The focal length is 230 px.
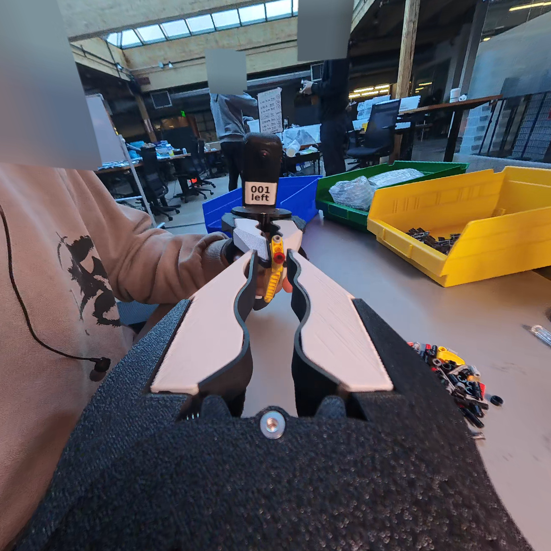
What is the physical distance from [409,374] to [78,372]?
0.870ft

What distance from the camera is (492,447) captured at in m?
0.171

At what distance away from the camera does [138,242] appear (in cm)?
37.9

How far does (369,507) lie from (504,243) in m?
0.384

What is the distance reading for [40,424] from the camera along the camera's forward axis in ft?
0.568

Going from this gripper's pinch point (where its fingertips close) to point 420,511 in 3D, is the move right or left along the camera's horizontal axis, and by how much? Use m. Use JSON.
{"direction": "right", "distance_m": 0.025}

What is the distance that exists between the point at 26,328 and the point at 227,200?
0.504 m

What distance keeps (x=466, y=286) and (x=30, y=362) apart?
48.6 cm

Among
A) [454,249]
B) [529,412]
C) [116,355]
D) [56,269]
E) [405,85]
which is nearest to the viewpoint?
[529,412]

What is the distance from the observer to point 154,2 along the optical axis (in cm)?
371.1

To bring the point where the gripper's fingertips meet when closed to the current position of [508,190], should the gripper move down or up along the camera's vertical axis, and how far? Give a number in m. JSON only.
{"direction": "up", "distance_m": 0.155}

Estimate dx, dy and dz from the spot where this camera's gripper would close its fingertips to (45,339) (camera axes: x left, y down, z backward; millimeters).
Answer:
(193, 68, -41)

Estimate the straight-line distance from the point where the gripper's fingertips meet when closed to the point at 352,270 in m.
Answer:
0.286

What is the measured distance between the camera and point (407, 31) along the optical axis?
4.040m

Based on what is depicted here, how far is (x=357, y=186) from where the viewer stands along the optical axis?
48.8 cm

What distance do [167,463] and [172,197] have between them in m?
5.386

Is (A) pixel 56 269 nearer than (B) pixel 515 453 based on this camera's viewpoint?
No

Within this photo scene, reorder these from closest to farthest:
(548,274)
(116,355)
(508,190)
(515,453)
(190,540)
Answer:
(190,540) < (515,453) < (116,355) < (548,274) < (508,190)

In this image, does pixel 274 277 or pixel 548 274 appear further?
pixel 548 274

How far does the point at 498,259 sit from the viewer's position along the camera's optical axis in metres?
0.311

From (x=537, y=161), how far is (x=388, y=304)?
5.608m

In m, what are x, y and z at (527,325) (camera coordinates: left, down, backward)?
(-0.282, 0.056, -0.258)

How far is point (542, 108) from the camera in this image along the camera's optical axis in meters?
3.582

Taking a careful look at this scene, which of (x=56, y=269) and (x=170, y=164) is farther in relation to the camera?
(x=170, y=164)

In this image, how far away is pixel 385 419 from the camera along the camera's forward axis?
0.056m

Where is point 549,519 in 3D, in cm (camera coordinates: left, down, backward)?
(-16.5, 14.6, -13.9)

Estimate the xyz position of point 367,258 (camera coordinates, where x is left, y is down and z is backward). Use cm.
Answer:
(-17.2, -3.2, -43.2)
